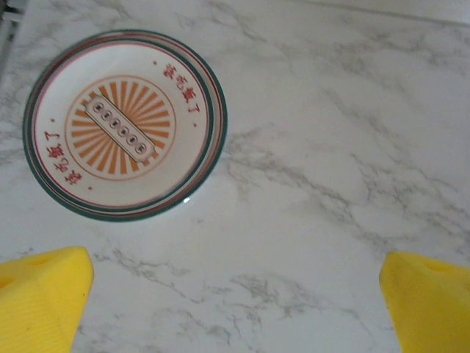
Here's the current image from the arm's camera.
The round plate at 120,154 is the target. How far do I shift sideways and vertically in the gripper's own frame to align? left 0.119 meters and down 0.050 meters
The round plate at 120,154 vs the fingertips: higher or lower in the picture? higher
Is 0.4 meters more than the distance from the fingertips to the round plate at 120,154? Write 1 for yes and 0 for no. 1
